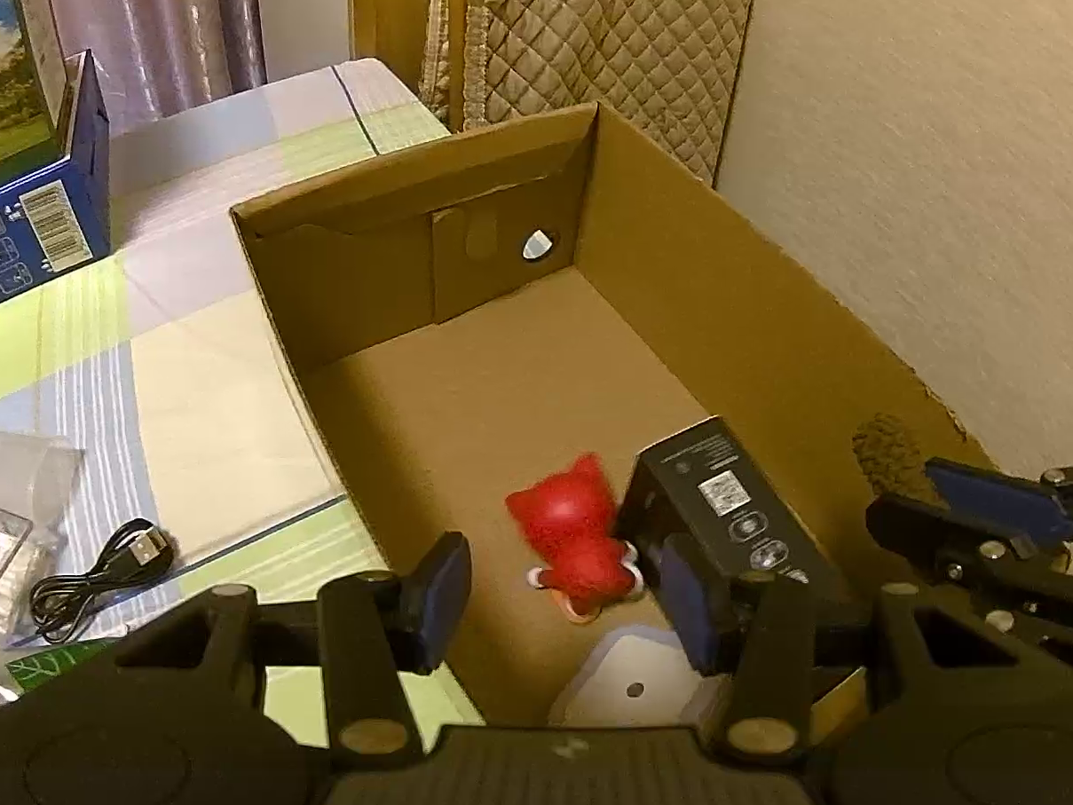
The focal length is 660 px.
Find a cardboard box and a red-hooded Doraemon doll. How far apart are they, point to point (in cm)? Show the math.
Cardboard box: at (457, 366), depth ~ 38.5 cm
Red-hooded Doraemon doll: at (566, 515), depth ~ 29.9 cm
Offset in the image plane ~ 9.5 cm
Depth offset = 38.5 - 29.9 = 8.6 cm
Distance = sqrt(offset in the image plane**2 + depth offset**2) = sqrt(9.5**2 + 8.6**2) = 12.8 cm
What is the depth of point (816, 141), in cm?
75.2
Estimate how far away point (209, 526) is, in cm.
30.5
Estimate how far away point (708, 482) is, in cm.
26.6
